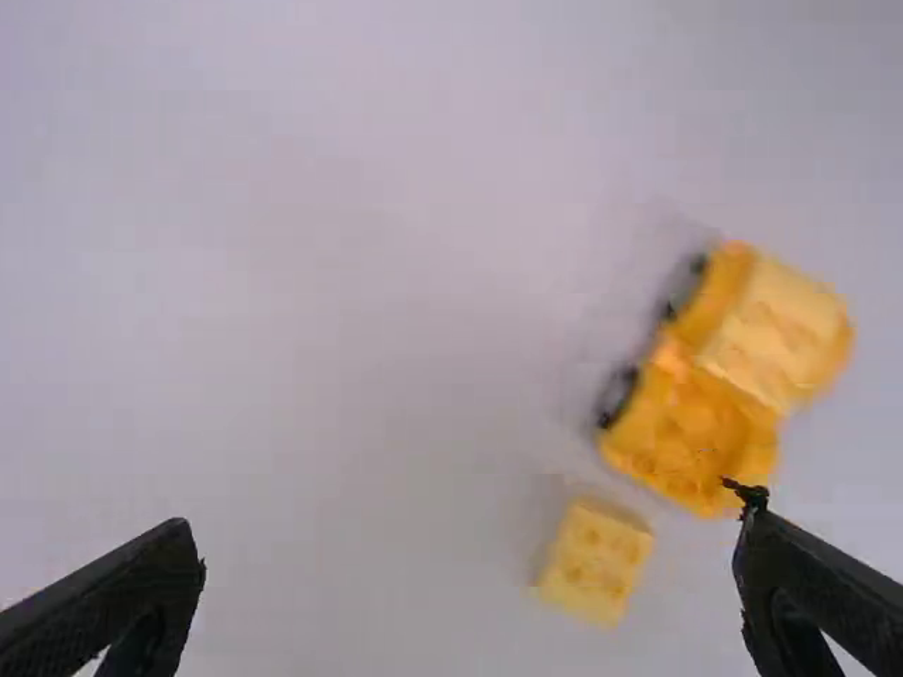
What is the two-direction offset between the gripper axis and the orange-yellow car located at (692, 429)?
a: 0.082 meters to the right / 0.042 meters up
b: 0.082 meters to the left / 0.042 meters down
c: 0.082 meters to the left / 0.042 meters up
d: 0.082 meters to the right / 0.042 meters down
d
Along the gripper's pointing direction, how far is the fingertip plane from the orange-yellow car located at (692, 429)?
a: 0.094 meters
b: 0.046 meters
a
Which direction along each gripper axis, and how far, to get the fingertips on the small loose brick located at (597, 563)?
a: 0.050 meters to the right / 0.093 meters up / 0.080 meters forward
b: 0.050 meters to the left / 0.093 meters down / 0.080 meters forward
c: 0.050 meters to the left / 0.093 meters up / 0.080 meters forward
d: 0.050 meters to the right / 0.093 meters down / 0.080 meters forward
d
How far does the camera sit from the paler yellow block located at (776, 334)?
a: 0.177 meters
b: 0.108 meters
a
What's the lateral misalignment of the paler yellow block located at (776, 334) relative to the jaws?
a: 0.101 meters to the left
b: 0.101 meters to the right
b
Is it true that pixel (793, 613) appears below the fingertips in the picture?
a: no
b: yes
b
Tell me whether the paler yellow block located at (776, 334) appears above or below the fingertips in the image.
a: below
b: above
b
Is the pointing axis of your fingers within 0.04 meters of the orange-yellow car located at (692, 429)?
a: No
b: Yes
a
